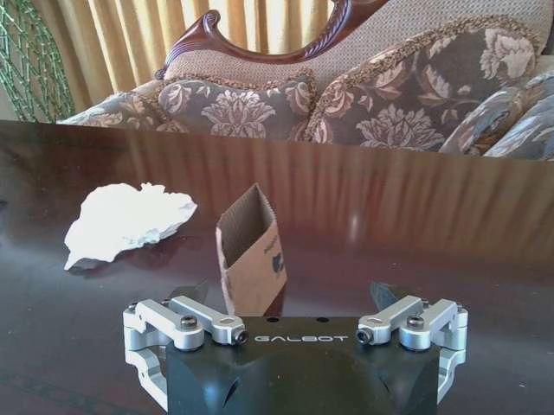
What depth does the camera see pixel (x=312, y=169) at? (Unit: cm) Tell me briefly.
Measured from the camera, pixel (x=312, y=169) is 39.9 centimeters away.

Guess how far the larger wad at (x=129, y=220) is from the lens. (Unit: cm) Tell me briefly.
The camera sees the larger wad at (x=129, y=220) at a depth of 28.9 centimeters.

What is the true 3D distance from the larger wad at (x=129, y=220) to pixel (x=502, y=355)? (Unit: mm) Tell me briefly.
The larger wad at (x=129, y=220) and pixel (x=502, y=355) are 287 millimeters apart.

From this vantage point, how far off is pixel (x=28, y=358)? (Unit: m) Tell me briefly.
Along the camera's viewing axis, pixel (x=28, y=358) is 0.215 meters out.

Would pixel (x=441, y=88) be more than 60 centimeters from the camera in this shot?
Yes.

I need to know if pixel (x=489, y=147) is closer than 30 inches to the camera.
No.

